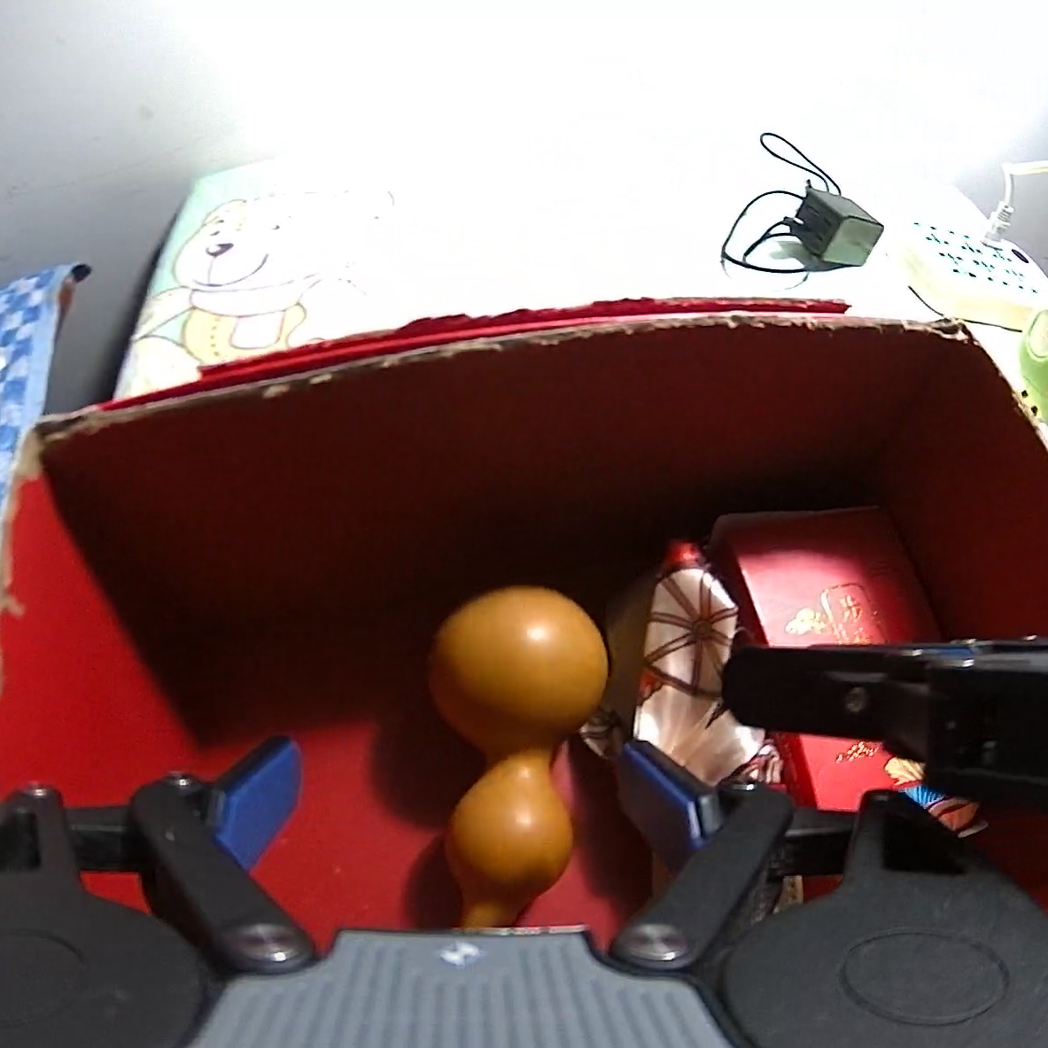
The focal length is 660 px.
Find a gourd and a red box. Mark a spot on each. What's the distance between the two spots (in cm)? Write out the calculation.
Gourd: pixel (516, 753), depth ≈ 20.0 cm
Red box: pixel (28, 620), depth ≈ 13.3 cm
Gap across the image ≈ 12.8 cm
Depth gap = 20.0 - 13.3 = 6.7 cm
Distance = sqrt(gap across the image^2 + depth gap^2) = sqrt(12.8^2 + 6.7^2) = 14.4 cm
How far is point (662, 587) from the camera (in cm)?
20.9
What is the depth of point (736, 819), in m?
0.086
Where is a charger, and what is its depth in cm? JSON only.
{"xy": [839, 229], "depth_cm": 34.3}
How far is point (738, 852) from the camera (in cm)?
7.6
